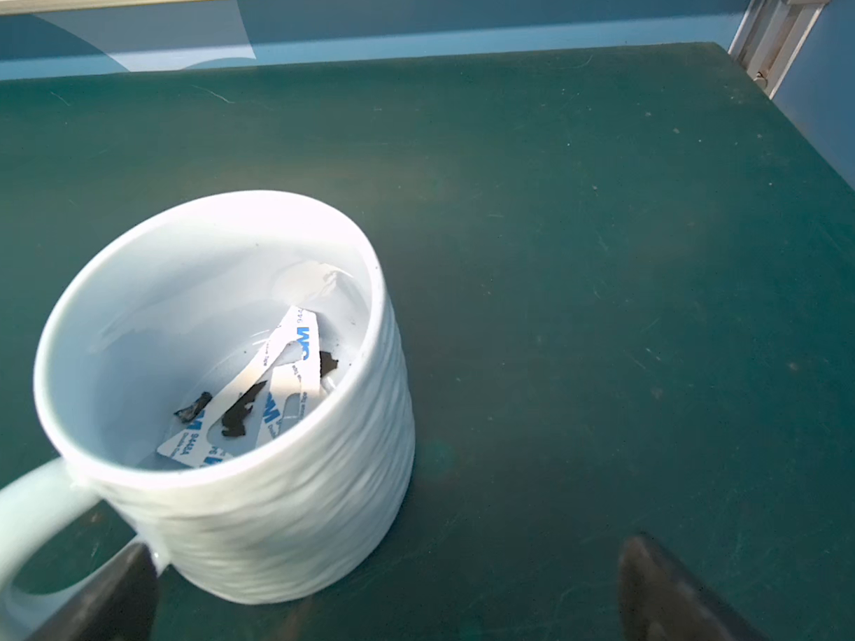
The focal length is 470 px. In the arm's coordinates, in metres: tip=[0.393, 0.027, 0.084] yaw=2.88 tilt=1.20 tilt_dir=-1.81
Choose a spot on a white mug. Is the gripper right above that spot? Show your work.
White mug: pixel (280, 513)
Where the gripper would land: (384, 631)
Offset right in the image ≈ -0.022 m
Offset up in the image ≈ 0.013 m
Image right, in the arm's axes = (cos(yaw), sin(yaw)) = (cos(2.88), sin(2.88)) = (-0.966, 0.259)
Image up, in the arm's axes = (-sin(yaw), cos(yaw)) = (-0.259, -0.966)
Move = offset right × image right + offset up × image up = -0.022 × (-0.966, 0.259) + 0.013 × (-0.259, -0.966) = (0.018, -0.018) m
Target = tip + move = (0.393, 0.027) + (0.018, -0.018) = (0.411, 0.009) m
Length of the move = √(0.018² + (-0.018)²) = 0.025 m
Lined up (within 0.02 m)? 0.025 ≥ 0.02, so no
